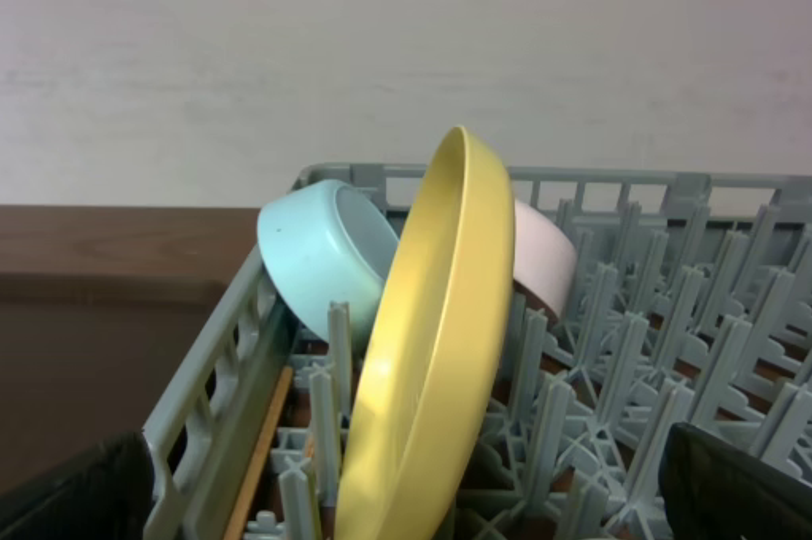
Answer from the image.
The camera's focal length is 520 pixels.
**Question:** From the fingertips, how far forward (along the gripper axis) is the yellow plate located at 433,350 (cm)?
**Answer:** 4.7 centimeters

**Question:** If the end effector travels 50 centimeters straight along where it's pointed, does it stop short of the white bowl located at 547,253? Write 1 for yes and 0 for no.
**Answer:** 0

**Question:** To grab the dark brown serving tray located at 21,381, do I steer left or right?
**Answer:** left

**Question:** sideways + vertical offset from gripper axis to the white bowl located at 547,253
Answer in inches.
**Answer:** right 3.7 inches; down 1.8 inches

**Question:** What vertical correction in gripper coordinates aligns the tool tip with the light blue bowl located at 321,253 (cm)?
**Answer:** down 3.7 centimeters

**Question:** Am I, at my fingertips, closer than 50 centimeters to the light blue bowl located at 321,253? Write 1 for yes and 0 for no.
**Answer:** 1

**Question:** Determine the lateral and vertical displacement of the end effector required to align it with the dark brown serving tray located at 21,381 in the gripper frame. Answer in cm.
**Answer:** left 26.1 centimeters; down 13.8 centimeters

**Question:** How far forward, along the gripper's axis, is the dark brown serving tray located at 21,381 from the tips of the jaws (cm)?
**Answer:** 22.0 centimeters

